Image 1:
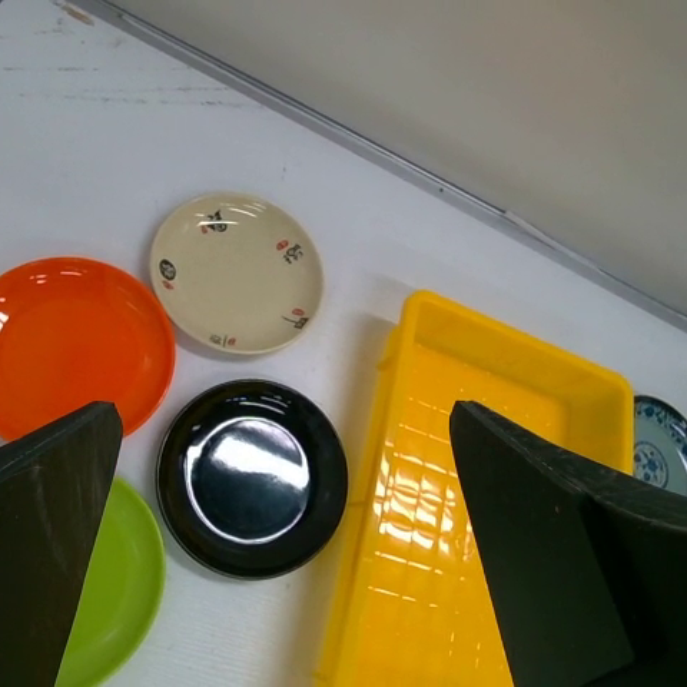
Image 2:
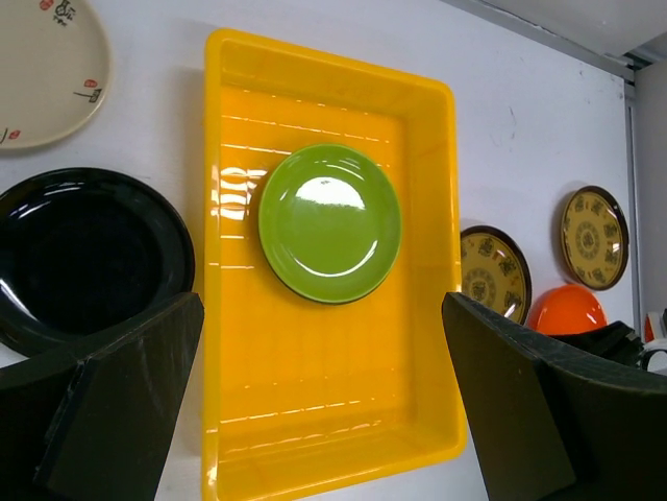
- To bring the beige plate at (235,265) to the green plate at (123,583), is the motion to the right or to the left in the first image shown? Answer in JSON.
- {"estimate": "left"}
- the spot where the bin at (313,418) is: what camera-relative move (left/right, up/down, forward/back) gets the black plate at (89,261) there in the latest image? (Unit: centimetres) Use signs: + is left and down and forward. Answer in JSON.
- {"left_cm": -17.0, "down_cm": 15.0, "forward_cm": 7.5}
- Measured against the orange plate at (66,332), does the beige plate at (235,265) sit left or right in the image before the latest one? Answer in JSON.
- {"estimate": "right"}
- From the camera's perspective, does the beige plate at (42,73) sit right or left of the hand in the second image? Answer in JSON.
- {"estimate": "left"}
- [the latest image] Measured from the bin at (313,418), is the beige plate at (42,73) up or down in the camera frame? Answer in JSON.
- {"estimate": "up"}
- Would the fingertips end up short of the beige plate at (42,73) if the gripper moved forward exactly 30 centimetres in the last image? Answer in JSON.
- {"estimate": false}
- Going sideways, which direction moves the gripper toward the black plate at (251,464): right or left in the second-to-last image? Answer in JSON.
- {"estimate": "left"}
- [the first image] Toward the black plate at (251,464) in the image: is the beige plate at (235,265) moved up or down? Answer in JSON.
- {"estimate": "down"}
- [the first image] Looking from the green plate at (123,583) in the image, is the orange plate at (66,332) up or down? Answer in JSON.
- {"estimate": "up"}
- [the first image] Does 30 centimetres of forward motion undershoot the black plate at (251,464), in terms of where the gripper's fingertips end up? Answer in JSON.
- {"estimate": false}
